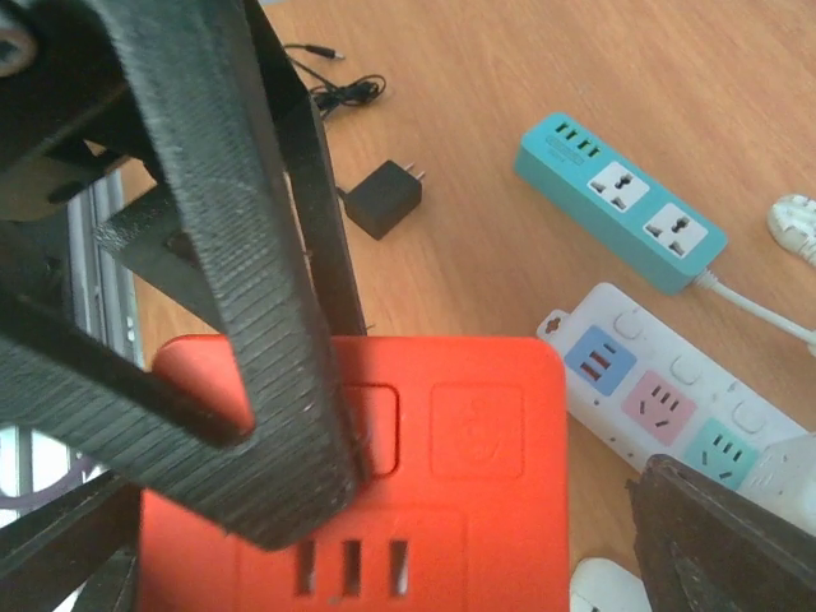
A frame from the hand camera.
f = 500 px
<question>Suppose the white corded plug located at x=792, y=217 slid a tiny bit right within the picture. Would its on-screen distance from the white power strip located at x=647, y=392 grow?</question>
<answer>Yes.</answer>
<question>If this photo were mirrored by mistake, on which side of the white corded plug would the white power strip appear, left or right?</question>
<answer>Right.</answer>
